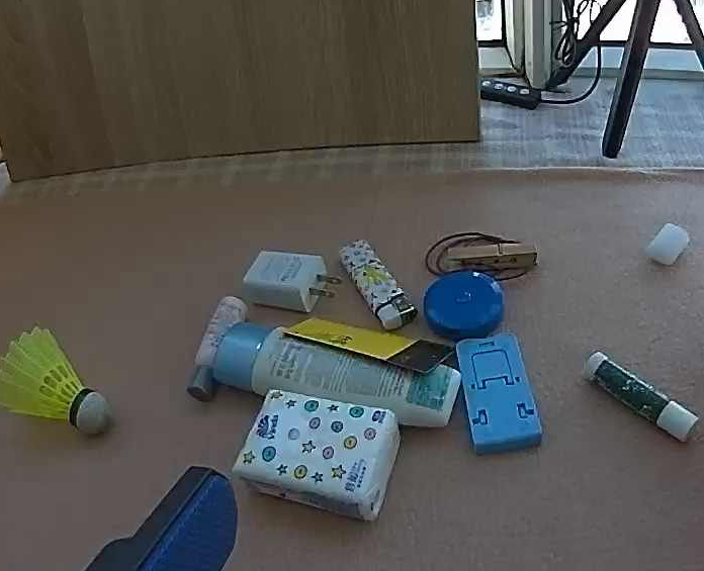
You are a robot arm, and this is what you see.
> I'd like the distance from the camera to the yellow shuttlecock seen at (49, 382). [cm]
37 centimeters
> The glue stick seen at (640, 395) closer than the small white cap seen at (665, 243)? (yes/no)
yes
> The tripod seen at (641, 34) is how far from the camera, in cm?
44 centimeters
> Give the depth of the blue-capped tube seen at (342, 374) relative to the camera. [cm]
34 centimeters
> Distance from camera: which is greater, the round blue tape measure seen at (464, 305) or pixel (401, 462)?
the round blue tape measure seen at (464, 305)
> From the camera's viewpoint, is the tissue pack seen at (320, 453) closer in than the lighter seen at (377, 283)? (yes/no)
yes
